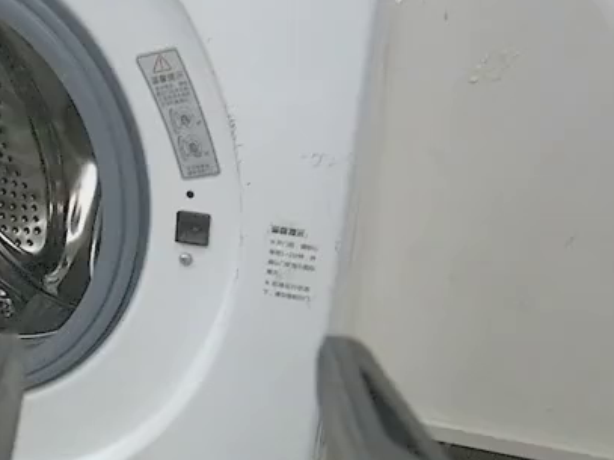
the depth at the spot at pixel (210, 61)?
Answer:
The range from the camera to the spot at pixel (210, 61) is 17.2 in.
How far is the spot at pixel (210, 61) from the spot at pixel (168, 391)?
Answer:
A string stretched from the spot at pixel (210, 61) to the spot at pixel (168, 391) would measure 8.9 in.
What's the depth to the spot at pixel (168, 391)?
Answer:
The camera's distance to the spot at pixel (168, 391) comes out to 20.1 in.
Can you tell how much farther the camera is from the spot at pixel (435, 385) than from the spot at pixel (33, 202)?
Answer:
The depth offset of the spot at pixel (435, 385) relative to the spot at pixel (33, 202) is 6.3 in.
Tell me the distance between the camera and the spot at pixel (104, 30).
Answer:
The camera's distance to the spot at pixel (104, 30) comes out to 17.9 in.
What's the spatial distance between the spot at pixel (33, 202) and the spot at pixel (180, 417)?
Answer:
The spot at pixel (33, 202) and the spot at pixel (180, 417) are 19.3 in apart.
